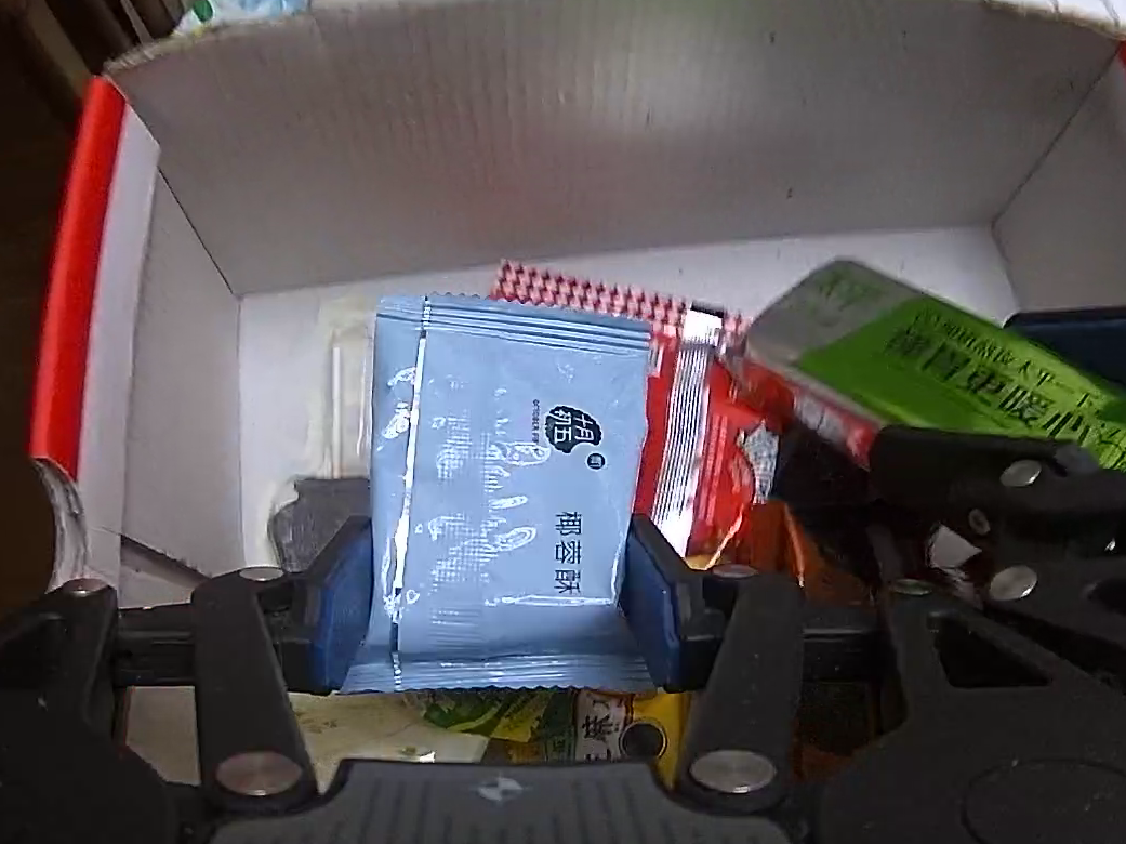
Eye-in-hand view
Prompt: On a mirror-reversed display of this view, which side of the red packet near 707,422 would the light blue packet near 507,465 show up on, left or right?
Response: right

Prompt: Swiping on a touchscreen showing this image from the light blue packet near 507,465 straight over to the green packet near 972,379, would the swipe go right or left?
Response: right

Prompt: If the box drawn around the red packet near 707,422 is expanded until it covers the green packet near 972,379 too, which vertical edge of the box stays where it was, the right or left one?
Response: left

